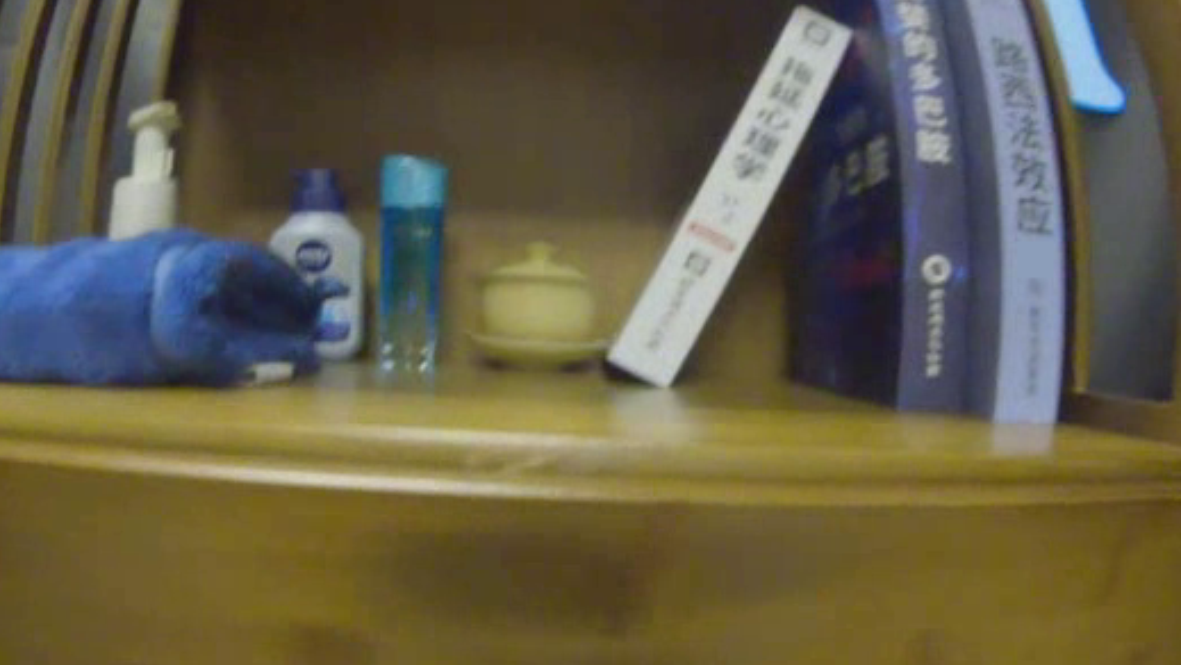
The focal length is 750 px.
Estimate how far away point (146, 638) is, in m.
0.163
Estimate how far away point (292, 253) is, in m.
0.456
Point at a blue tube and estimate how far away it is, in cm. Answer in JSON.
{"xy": [410, 263], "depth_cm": 44.8}
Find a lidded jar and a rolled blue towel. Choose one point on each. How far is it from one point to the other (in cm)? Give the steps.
Lidded jar: at (535, 306), depth ≈ 43.2 cm
Rolled blue towel: at (94, 310), depth ≈ 23.0 cm
Difference across the image ≈ 16.9 cm
Depth difference = 43.2 - 23.0 = 20.2 cm
Distance = √(difference across the image² + depth difference²) = √(16.9² + 20.2²) = 26.3 cm
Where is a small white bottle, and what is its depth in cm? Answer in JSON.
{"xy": [321, 251], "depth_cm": 45.5}
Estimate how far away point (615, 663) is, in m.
0.161
